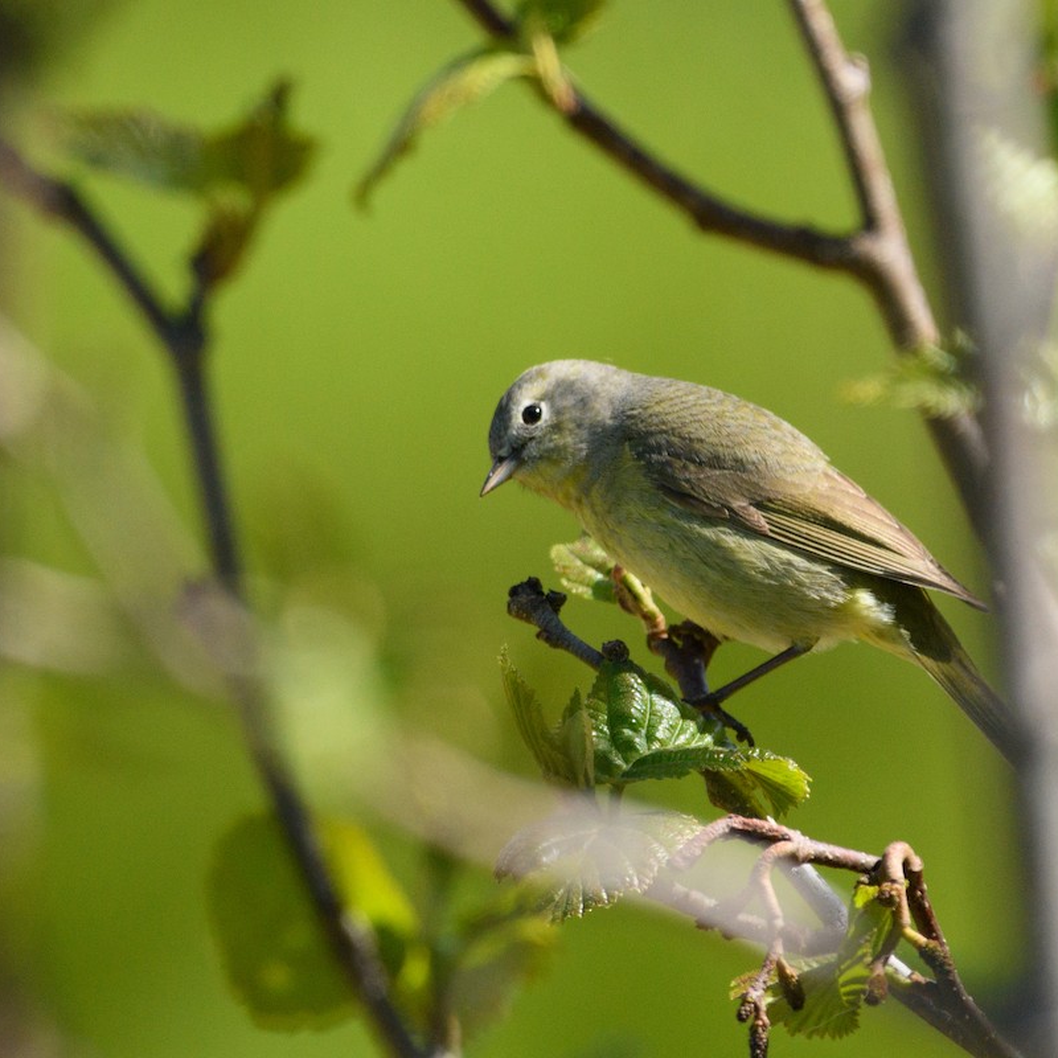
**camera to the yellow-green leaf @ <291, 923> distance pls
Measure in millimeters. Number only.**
394

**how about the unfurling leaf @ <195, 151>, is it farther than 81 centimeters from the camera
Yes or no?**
No

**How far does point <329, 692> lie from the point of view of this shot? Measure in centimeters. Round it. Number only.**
42

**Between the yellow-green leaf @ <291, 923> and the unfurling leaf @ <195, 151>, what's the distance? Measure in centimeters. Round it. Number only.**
14

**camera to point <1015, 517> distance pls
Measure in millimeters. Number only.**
333

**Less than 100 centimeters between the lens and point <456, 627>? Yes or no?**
Yes

